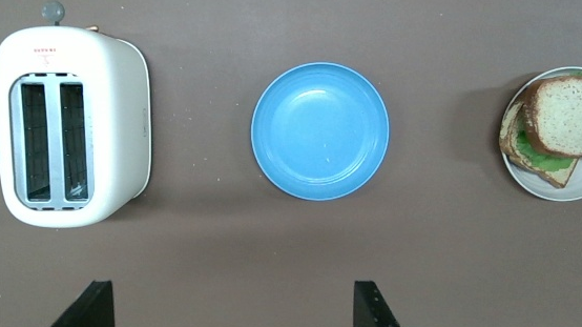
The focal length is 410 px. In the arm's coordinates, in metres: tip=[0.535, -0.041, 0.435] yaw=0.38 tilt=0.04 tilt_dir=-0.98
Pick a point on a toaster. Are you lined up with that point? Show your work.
Toaster: pixel (71, 143)
Where the gripper would land: (251, 141)
Offset right in the picture: about -0.205 m
Offset up in the picture: about 0.018 m
Picture right, in the arm's axes = (cos(yaw), sin(yaw)) = (cos(0.38), sin(0.38)) = (0.929, 0.371)
Picture up, in the arm's axes = (-sin(yaw), cos(yaw)) = (-0.371, 0.929)
Move = offset right * picture right + offset up * picture up = -0.205 * (0.929, 0.371) + 0.018 * (-0.371, 0.929) = (-0.197, -0.059) m
Goal = tip + move = (0.535, -0.041) + (-0.197, -0.059) = (0.338, -0.100) m
Distance to move = sqrt((-0.197)^2 + (-0.059)^2) = 0.206 m
Lined up (within 0.02 m)? 0.206 >= 0.02, so no
